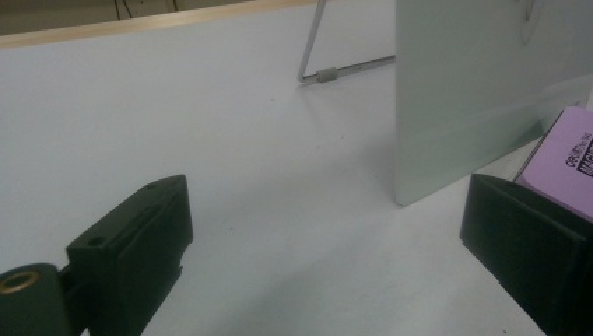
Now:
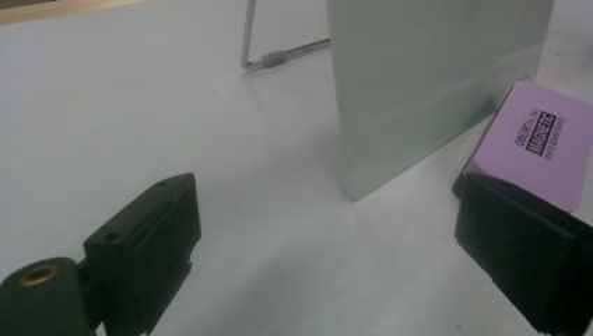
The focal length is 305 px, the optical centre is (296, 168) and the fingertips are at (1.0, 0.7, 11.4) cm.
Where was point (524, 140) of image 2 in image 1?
[575, 161]
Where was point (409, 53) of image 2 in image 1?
[464, 72]
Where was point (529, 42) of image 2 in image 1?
[579, 72]
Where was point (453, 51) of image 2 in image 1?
[505, 73]
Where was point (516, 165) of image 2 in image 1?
[567, 184]
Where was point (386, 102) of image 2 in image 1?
[441, 116]
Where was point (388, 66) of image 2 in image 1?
[445, 82]
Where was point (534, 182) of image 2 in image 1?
[586, 201]
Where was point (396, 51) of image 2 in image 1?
[453, 68]
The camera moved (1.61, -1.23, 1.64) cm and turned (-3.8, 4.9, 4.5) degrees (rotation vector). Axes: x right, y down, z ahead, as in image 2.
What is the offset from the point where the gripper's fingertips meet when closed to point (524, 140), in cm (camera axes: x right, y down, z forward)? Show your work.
In image 1: (575, 161)
Lens distortion: small
With the camera's turn undone = (575, 161) rotated by (3.8, -4.9, -4.5) degrees = (530, 122)
Shift in y = 122 - 140 = -18 px
Pixels from centre = 122 - 168 = -46 px
Depth = (focal length * move down - pixels from centre * move ahead) / shift = (305 * (-1.23) - (-46) * 1.64) / (-18) = (-375.15 - (-75.44)) / (-18) = -299.71 / (-18) = 16.7 cm
Right of the camera = (x - centre x) * depth / focal length = (524 - 296) * 16.7 / 305 = 12.5 cm
Down from the camera = (y - centre y) * depth / focal length = (140 - 168) * 16.7 / 305 = -1.5 cm
From the fingertips = (right, down, depth) - fingertips = (12.5, -1.5, 16.7) - (1.0, 0.7, 11.4) = (11.5, -2.2, 5.3) cm
Would the fingertips close on that exact spot? no
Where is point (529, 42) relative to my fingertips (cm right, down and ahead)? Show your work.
In image 1: (579, 72)
Lens distortion: small
With the camera's turn undone = (579, 72) rotated by (3.8, -4.9, -4.5) degrees = (532, 37)
Shift in y = 37 - 42 = -5 px, too small to triangulate
Estimated depth: about 22.5 cm
Right of the camera: about 17.4 cm
Down from the camera: about -9.4 cm
From the fingertips = (right, down, depth) - fingertips = (17.4, -9.4, 22.5) - (1.0, 0.7, 11.4) = (16.4, -10.1, 11.1) cm
Would the fingertips close on that exact spot? no
